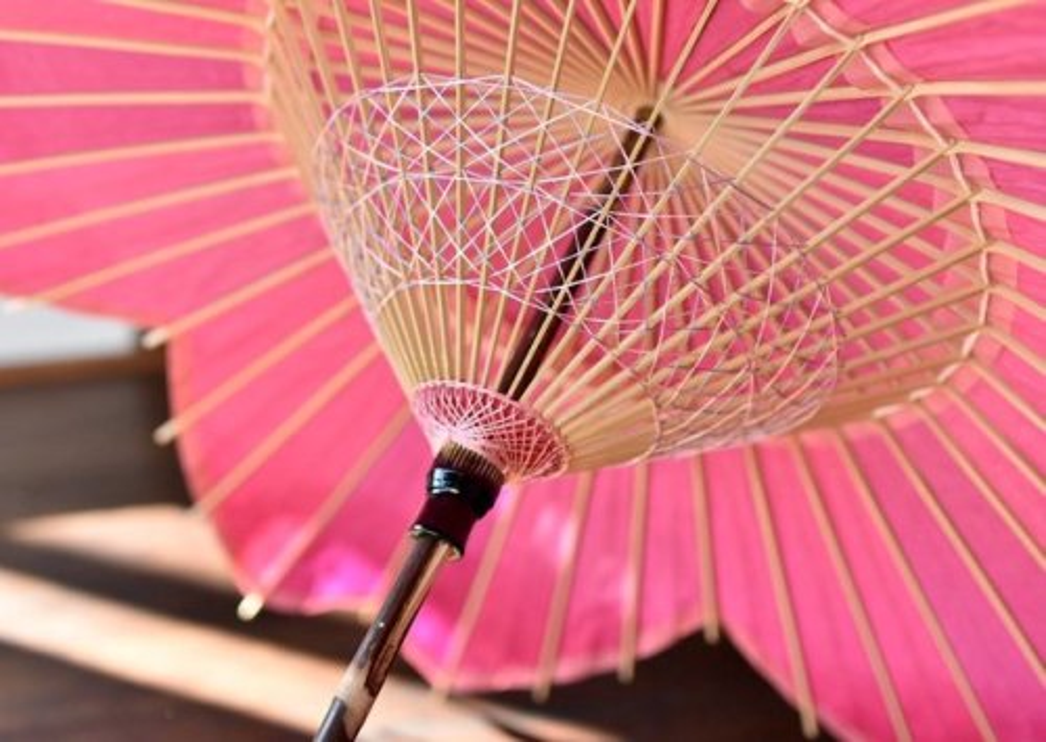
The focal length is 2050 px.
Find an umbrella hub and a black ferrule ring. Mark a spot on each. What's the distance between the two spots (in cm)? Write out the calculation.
Umbrella hub: at (490, 427), depth ≈ 111.8 cm
Black ferrule ring: at (463, 488), depth ≈ 111.7 cm
Gap across the image ≈ 3.6 cm
Depth gap = 111.8 − 111.7 = 0.1 cm
Total distance = √(gap across the image² + depth gap²) = √(3.6² + 0.1²) = 3.6 cm
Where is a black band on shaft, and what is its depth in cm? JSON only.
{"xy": [457, 498], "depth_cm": 111.5}
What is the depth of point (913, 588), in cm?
124.9
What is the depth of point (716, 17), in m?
1.052
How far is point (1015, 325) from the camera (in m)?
1.105
